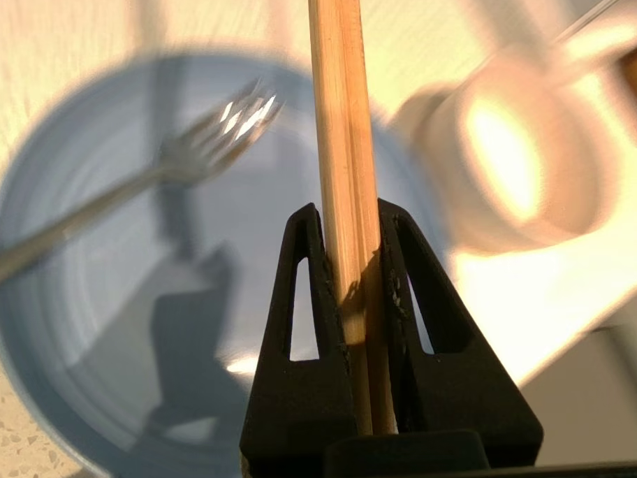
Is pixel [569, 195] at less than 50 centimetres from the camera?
yes
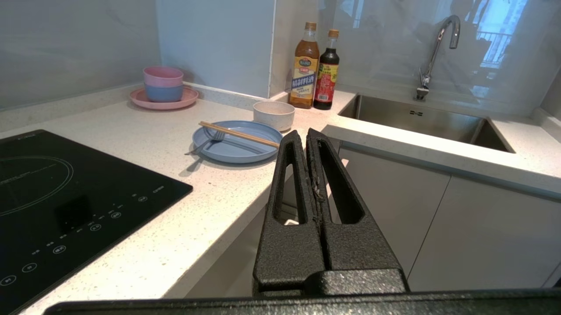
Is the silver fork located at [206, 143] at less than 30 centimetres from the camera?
no
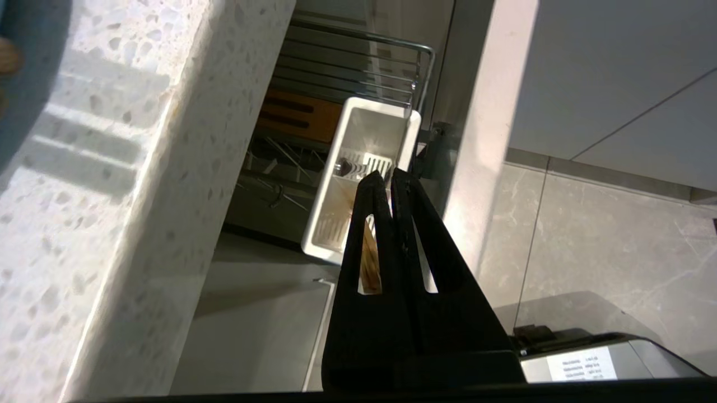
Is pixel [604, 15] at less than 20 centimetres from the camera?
no
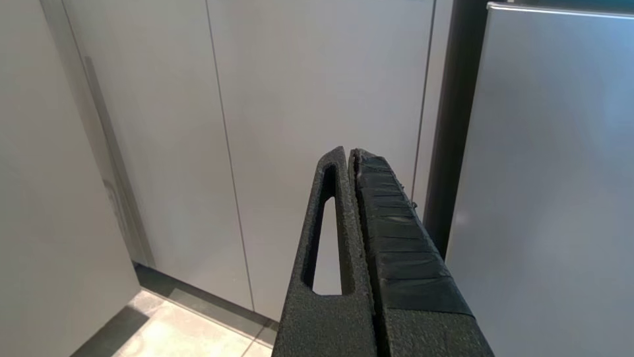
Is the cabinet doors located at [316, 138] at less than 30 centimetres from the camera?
no
